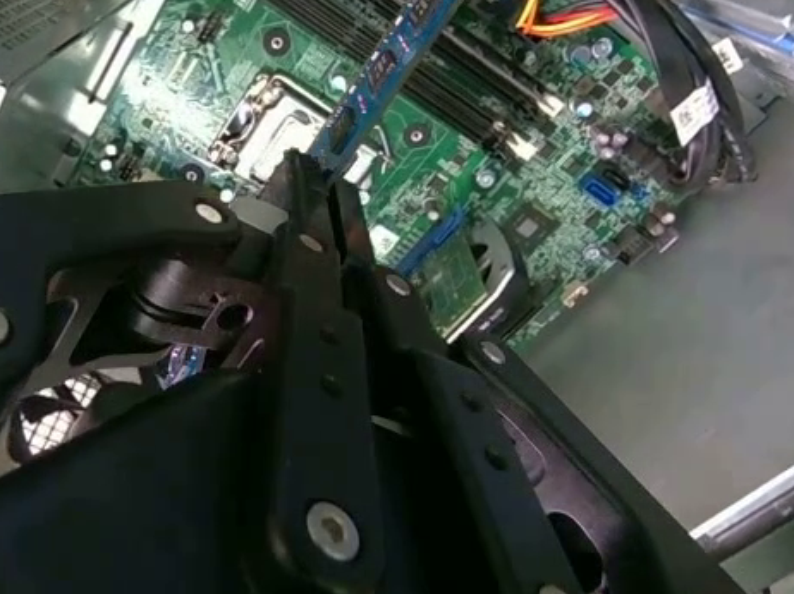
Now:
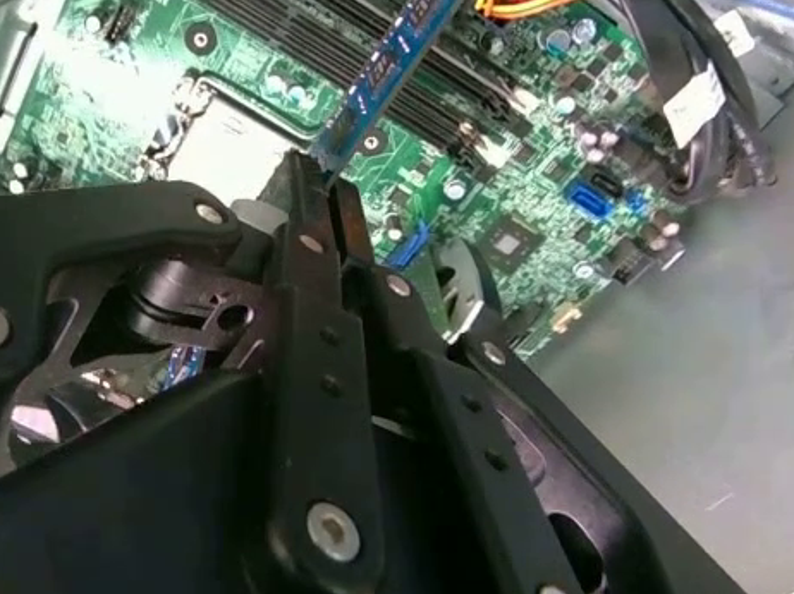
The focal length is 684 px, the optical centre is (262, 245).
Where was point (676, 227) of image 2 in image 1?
[672, 216]
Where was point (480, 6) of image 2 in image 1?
[520, 25]
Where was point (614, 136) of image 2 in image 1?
[623, 137]
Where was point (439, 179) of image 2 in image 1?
[472, 169]
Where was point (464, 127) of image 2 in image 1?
[497, 125]
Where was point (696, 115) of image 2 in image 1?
[696, 120]
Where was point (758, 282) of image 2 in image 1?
[740, 262]
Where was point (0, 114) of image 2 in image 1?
[92, 100]
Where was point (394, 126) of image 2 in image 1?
[437, 122]
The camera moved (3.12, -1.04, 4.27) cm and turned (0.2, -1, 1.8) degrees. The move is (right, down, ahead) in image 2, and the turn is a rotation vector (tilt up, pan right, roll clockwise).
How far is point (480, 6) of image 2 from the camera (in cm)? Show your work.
Match in image 1: (520, 25)
Lens distortion: small
Corrected for the turn = (520, 25) rotated by (-0.2, 1, -1.8) degrees = (526, 18)
Disparity in x = 526 − 480 = 46 px
Pixels from centre = 526 − 262 = 264 px
Depth = (focal length × move right − pixels from centre × move ahead) ÷ disparity = (684 × 3.12 − 264 × 4.27) ÷ 46 = (2134.08 − 1127.28) ÷ 46 = 1006.8 ÷ 46 = 21.9 cm
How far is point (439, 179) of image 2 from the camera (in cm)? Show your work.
Match in image 1: (472, 169)
Lens distortion: small
Corrected for the turn = (472, 169) rotated by (-0.2, 1, -1.8) degrees = (483, 164)
Disparity in x = 483 − 439 = 44 px
Pixels from centre = 483 − 262 = 221 px
Depth = (focal length × move right − pixels from centre × move ahead) ÷ disparity = (684 × 3.12 − 221 × 4.27) ÷ 44 = (2134.08 − 943.67) ÷ 44 = 1190.41 ÷ 44 = 27.1 cm
